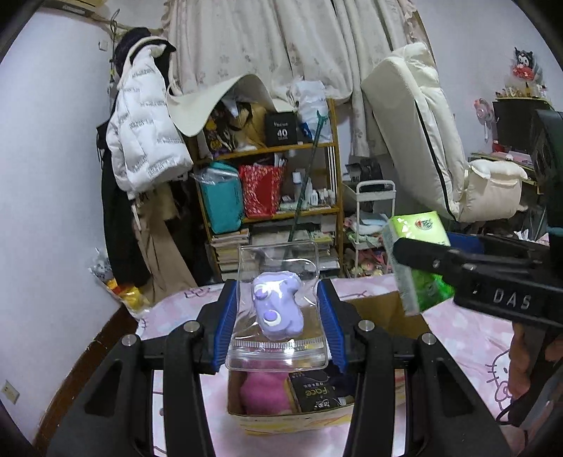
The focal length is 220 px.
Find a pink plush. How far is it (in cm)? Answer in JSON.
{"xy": [263, 392], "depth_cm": 19.2}
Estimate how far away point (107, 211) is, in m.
0.76
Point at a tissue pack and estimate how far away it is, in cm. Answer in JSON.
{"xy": [423, 229], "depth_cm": 13.7}
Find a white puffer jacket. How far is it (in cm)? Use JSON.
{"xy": [144, 126], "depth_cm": 61.2}
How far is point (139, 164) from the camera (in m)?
0.63
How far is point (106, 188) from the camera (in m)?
0.74
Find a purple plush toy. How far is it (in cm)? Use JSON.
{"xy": [278, 306], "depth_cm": 11.6}
